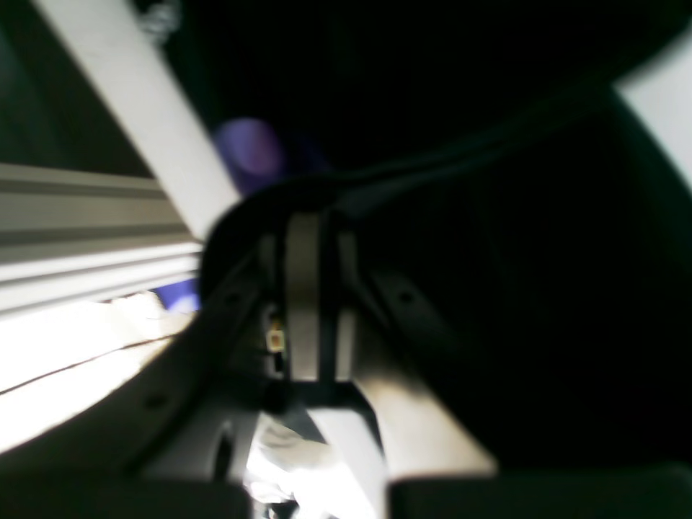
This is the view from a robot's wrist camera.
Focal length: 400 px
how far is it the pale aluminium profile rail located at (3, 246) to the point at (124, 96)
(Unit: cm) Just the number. 10.0
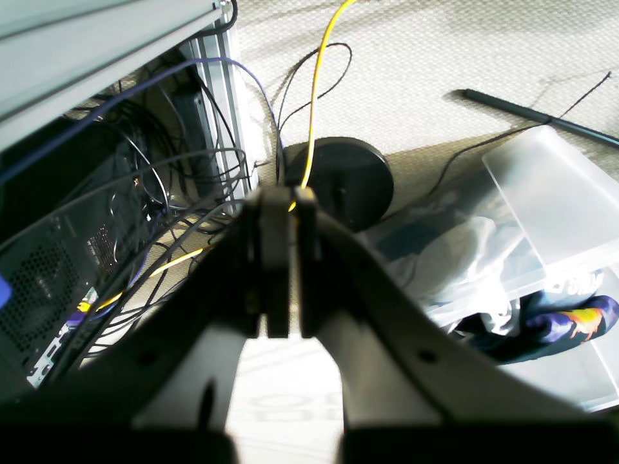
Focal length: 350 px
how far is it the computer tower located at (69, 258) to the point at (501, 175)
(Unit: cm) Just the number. 69.9
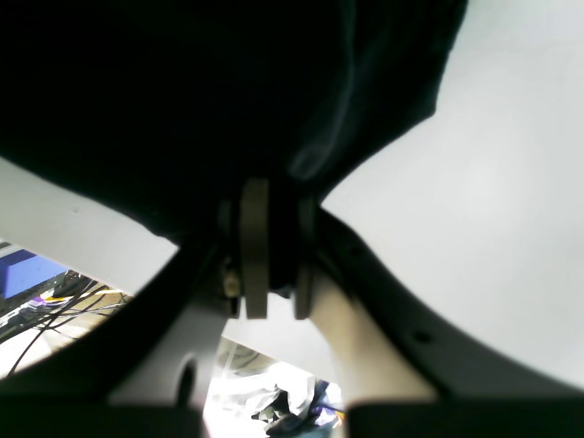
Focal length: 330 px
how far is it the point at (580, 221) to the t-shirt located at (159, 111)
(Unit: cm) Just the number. 18.2
